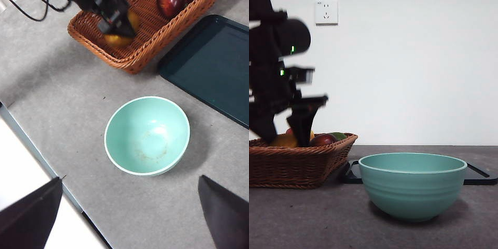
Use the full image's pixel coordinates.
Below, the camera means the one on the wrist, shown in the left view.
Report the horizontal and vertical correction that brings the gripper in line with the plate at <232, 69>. 16.8 centimetres right, then 1.6 centimetres up
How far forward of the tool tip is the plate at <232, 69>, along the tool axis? about 29.8 centimetres
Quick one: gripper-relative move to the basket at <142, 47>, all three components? 1.9 centimetres right, then 5.0 centimetres up, then 30.8 centimetres forward
